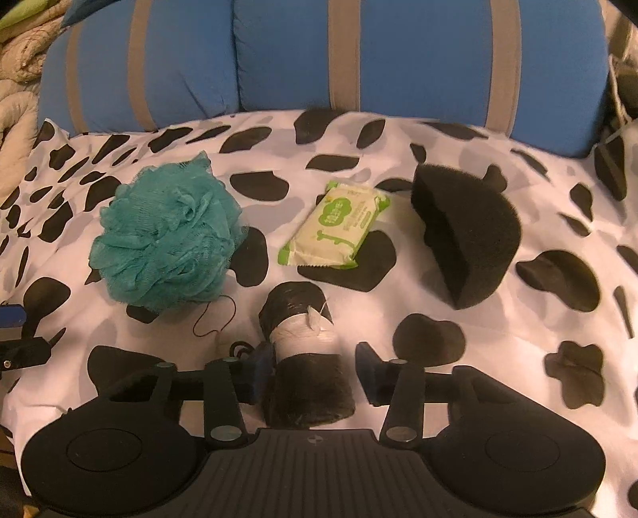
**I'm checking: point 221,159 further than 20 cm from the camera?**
Yes.

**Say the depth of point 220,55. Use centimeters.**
About 37.9 cm.

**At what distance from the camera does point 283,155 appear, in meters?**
About 0.350 m.

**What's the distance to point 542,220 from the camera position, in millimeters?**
About 207 mm.

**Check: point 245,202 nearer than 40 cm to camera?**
Yes.

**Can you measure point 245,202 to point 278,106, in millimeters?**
About 223 mm.

